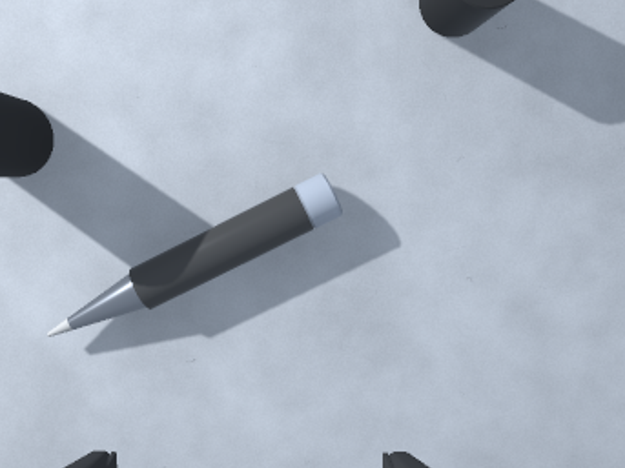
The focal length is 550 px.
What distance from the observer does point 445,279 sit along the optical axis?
23.4 centimetres

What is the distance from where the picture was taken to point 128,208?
0.726 feet

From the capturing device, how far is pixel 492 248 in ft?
0.768

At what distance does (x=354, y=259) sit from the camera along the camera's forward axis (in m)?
0.230

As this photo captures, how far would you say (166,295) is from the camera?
8.27 inches

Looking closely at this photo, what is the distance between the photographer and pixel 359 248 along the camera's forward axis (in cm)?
23.0

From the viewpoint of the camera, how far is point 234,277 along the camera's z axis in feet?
0.746

